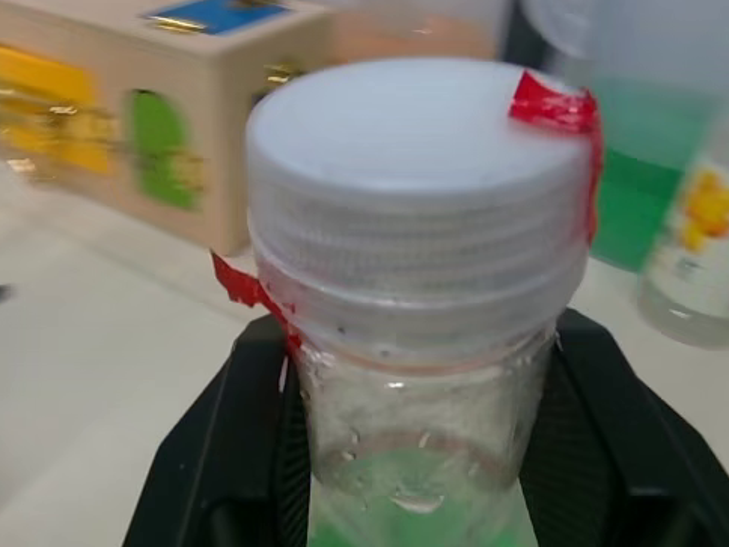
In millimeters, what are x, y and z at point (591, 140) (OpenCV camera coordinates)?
(24, -14, 62)

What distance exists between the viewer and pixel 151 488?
0.060m

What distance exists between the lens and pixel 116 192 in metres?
0.392

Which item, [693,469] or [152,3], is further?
[152,3]

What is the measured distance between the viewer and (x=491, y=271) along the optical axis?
5.7 cm

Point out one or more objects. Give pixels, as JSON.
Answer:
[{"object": "small round white screw cap", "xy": [417, 195]}]

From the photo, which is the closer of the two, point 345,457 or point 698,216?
point 345,457

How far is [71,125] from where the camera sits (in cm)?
37.5

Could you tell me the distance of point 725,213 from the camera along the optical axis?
11.46 inches

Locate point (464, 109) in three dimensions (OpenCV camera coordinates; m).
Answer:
(0.012, -0.019, 0.069)

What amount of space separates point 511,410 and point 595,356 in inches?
0.46

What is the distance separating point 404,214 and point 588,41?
1.089 ft

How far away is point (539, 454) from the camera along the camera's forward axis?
2.93 inches

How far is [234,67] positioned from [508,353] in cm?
29.6

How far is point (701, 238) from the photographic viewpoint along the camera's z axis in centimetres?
30.1

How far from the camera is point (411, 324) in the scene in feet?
0.194

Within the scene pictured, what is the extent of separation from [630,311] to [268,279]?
1.105 feet

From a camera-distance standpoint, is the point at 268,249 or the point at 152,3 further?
the point at 152,3
